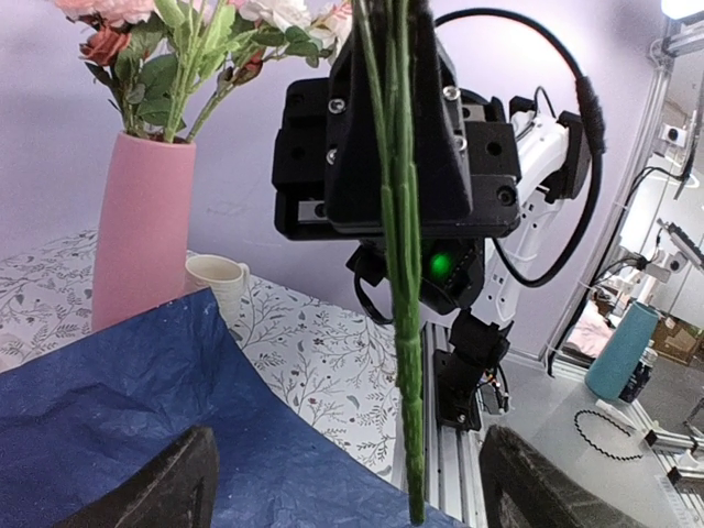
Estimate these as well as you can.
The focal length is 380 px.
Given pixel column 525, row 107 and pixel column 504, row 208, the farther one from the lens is pixel column 525, row 107.
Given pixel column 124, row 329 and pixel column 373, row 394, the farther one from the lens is pixel column 373, row 394.
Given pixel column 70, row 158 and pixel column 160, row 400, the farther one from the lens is pixel column 70, row 158.
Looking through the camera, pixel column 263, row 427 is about 38.6 centimetres away.
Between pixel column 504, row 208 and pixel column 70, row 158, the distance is 75.2 centimetres.
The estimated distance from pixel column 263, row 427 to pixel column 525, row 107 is 45.5 centimetres.
